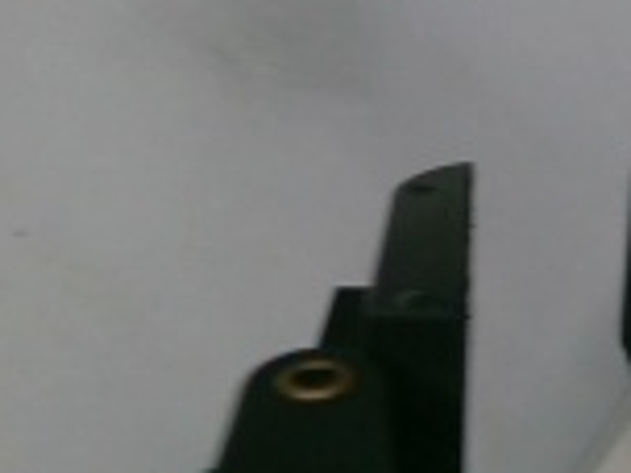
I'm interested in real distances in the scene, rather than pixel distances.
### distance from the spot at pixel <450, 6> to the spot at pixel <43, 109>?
The spot at pixel <450, 6> and the spot at pixel <43, 109> are 11.0 cm apart.

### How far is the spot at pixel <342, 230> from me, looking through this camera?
The spot at pixel <342, 230> appears at a camera distance of 22.3 cm.

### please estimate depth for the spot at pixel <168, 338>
Measured from the camera, the spot at pixel <168, 338> is 21.6 cm away.

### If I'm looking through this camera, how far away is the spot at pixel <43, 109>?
The image puts the spot at pixel <43, 109> at a depth of 23.8 cm.

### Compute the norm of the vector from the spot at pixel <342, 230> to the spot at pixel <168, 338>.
The spot at pixel <168, 338> lies at a distance from the spot at pixel <342, 230> of about 4.7 cm.

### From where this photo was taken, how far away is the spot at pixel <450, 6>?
The depth of the spot at pixel <450, 6> is 24.5 cm.

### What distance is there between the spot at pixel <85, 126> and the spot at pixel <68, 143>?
As the crow flies, the spot at pixel <85, 126> to the spot at pixel <68, 143> is 0.6 cm.

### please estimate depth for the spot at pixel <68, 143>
Measured from the camera, the spot at pixel <68, 143> is 23.5 cm away.

